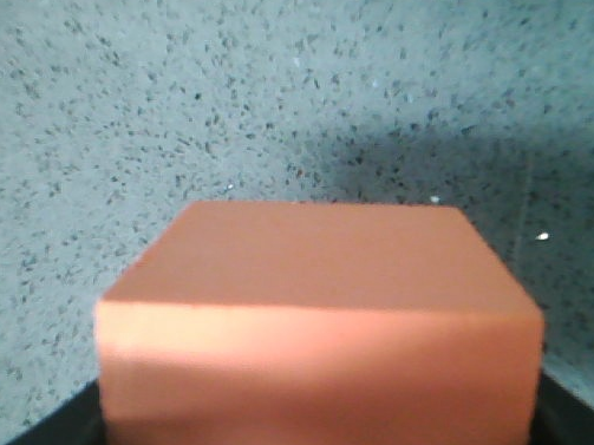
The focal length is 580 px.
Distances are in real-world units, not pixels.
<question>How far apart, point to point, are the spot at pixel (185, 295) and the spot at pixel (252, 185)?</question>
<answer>11.3 cm</answer>
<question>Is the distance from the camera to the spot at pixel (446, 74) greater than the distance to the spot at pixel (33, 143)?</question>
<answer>no</answer>
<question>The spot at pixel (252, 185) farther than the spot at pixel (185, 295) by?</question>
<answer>11.1 cm</answer>
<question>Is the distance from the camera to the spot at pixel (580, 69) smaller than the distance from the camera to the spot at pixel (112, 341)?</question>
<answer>no</answer>
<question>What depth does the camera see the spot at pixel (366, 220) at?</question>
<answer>11.5 cm</answer>
